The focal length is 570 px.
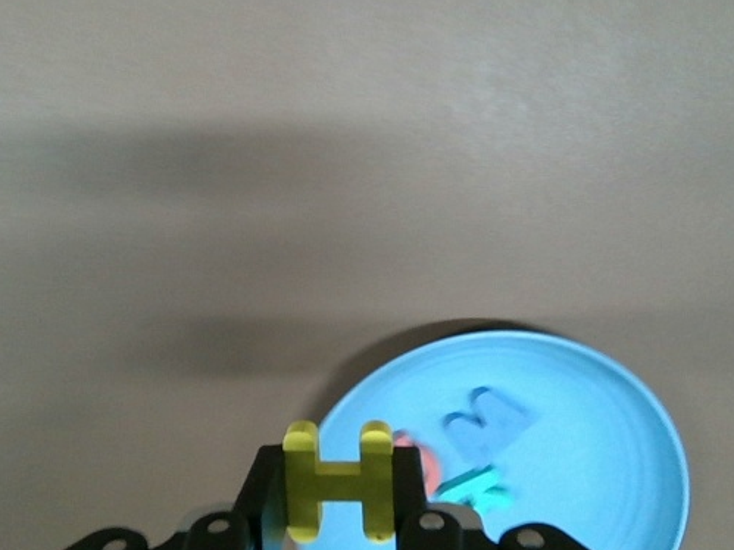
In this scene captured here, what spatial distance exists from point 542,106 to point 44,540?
1.136ft

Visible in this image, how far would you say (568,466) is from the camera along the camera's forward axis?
296 millimetres

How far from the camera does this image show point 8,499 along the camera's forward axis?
0.310 metres

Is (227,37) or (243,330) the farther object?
(243,330)

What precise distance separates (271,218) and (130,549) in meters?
0.180

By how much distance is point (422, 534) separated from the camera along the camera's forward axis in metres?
0.112

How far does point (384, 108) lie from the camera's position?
0.842 ft

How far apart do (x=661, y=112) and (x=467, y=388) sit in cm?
15.9

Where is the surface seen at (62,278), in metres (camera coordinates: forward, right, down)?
(0.279, -0.149, 0.002)

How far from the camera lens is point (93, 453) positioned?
30.3cm

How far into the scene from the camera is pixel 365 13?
0.810ft

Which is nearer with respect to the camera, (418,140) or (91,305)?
(418,140)

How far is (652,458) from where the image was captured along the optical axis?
284mm

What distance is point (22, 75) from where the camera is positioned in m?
0.255

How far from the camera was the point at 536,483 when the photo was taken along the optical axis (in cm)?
29.9

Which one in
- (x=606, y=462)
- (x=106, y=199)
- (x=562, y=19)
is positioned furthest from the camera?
(x=606, y=462)

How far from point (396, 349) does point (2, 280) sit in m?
0.196

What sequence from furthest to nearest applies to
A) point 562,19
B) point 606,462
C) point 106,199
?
point 606,462, point 106,199, point 562,19

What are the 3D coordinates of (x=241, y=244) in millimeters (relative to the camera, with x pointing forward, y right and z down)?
(273, -60, -15)

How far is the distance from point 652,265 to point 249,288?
0.196 meters

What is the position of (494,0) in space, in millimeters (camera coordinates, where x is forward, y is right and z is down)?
(245, 56, -120)

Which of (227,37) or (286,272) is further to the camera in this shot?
(286,272)

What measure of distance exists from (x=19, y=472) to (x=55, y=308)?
0.098 meters
